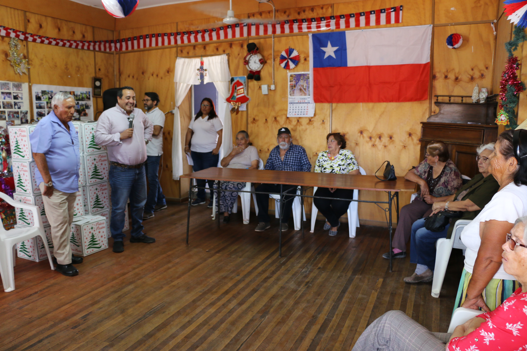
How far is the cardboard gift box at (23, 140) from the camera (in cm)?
344.5
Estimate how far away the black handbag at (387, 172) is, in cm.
357.8
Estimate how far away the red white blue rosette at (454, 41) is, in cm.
399.4
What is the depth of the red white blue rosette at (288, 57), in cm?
486.7
